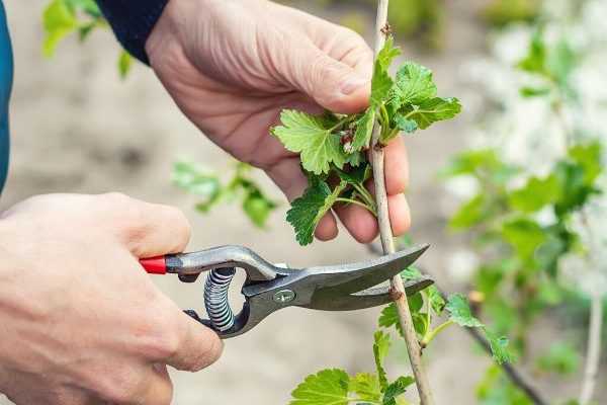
the shear handle at pixel 212,262 z distance from camera - 640 millimetres
direct distance the leaf cluster at pixel 353,138–the shear handle at pixel 212,262 - 87 millimetres
the coil spring at pixel 219,298 depth (from camera) - 654 millimetres
est. distance the coil spring at pixel 219,298 to the pruning shears at pixel 283,284 - 32 millimetres
the pruning shears at pixel 283,284 depth - 653 millimetres
depth to the leaf cluster at pixel 353,138 - 639 millimetres
